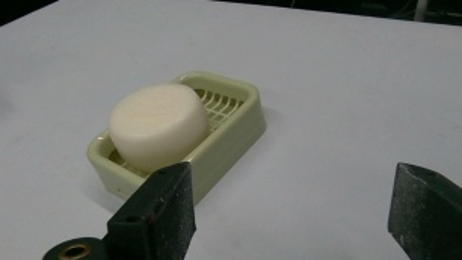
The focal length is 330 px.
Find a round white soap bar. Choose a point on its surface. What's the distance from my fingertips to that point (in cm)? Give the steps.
Where the fingertips would meet: pixel (291, 192), depth ≈ 11.2 cm
Round white soap bar: pixel (160, 129), depth ≈ 20.6 cm
Ahead = object depth - fingertip depth = 20.6 - 11.2 = 9.4 cm
Right of the fingertips ≈ -7.4 cm
Down from the fingertips ≈ -3.4 cm
Straight-line distance = sqrt(ahead^2 + right^2 + down^2) = sqrt(9.4^2 + (-7.4)^2 + (-3.4)^2) = 12.4 cm
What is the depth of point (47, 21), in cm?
51.2
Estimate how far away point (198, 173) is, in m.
0.22
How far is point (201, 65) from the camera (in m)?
0.36
